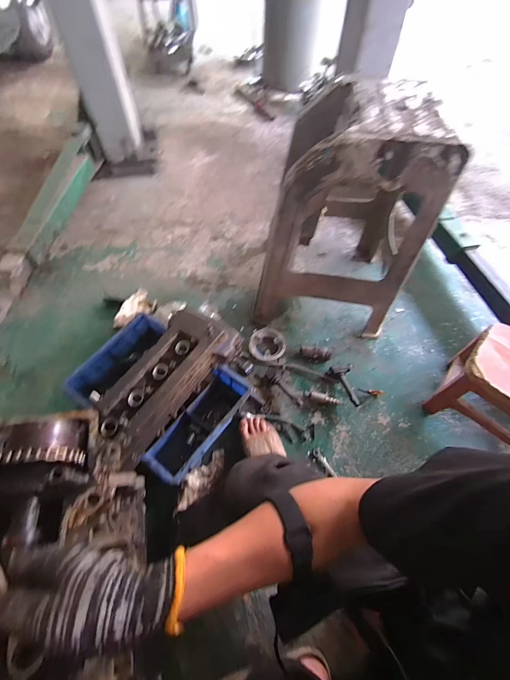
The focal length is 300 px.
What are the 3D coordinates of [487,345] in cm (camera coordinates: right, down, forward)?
(60.8, 1.4, 78.5)

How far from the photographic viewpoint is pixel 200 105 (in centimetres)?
201.4

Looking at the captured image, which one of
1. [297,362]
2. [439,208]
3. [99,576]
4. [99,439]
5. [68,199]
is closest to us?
[99,576]

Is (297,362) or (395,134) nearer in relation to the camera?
(395,134)

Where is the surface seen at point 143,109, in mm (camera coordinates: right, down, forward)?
(-728, -1501, 1956)

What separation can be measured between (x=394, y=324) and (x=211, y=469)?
78.6cm

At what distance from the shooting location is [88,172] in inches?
55.84

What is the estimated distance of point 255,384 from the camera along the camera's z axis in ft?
3.106

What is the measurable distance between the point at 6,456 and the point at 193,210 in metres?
1.316

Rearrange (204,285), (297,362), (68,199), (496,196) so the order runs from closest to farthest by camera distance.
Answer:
(297,362) < (204,285) < (68,199) < (496,196)

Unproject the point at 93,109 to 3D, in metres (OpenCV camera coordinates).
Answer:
(-0.742, -1.056, 1.379)

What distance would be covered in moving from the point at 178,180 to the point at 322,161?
3.765 feet

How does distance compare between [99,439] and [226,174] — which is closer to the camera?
[99,439]

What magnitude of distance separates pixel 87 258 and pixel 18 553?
3.835 ft

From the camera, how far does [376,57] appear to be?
1238 mm

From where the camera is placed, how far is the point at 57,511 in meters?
0.313

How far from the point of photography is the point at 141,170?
5.105 ft

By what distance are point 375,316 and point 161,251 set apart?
2.903 ft

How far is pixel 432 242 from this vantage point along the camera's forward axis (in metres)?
1.287

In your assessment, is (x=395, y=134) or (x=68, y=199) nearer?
(x=395, y=134)

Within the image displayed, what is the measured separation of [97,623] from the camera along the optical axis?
0.218m

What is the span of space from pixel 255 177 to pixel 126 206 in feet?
2.140

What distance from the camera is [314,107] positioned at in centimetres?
81.0
